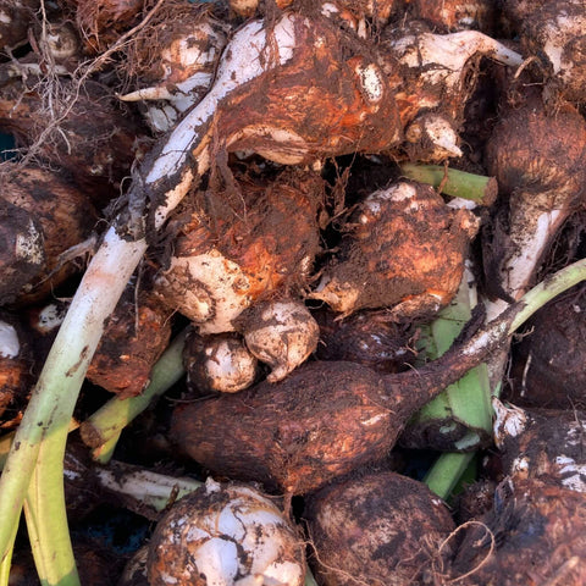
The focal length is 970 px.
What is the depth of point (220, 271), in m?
0.274
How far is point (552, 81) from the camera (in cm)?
29.5
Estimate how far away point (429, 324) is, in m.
0.310
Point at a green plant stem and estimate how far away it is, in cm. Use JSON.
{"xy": [138, 403], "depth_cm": 29.5}
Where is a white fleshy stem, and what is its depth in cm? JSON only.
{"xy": [449, 54], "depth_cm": 29.4}
